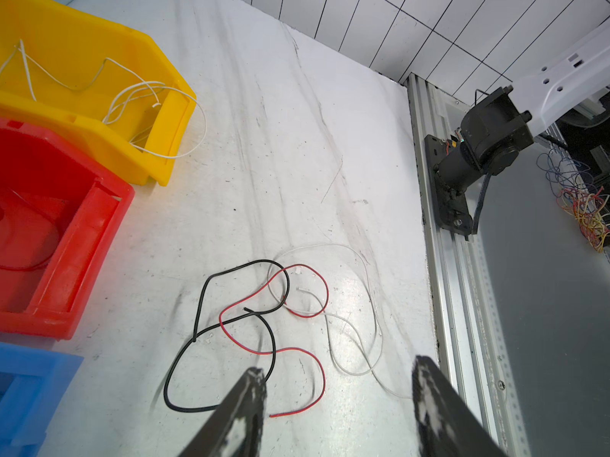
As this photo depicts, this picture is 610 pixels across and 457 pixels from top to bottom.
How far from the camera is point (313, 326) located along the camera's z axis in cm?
26.4

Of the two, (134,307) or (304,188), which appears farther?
(304,188)

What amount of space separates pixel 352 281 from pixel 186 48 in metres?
0.368

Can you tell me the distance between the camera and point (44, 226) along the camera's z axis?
0.226 meters

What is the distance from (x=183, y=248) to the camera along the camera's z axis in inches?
10.05

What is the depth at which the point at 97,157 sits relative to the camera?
0.712 ft

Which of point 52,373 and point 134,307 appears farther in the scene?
point 134,307

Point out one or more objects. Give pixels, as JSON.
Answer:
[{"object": "pale cable", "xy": [358, 336]}, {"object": "red cable", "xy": [328, 291]}, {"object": "black cable", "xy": [196, 325]}]

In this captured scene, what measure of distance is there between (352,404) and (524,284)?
364 mm

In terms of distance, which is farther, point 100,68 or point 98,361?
point 100,68

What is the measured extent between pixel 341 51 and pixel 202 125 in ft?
1.338

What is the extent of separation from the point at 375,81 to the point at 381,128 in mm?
125

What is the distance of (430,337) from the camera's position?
0.302m

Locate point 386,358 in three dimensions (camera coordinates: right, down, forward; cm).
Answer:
(9.0, 13.3, 27.4)

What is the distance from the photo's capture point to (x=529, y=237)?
46.6cm

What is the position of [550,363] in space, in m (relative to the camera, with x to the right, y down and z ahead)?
(0.360, 0.186, 0.348)

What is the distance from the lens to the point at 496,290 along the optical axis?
0.373 metres

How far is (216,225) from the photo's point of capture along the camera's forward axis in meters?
0.275
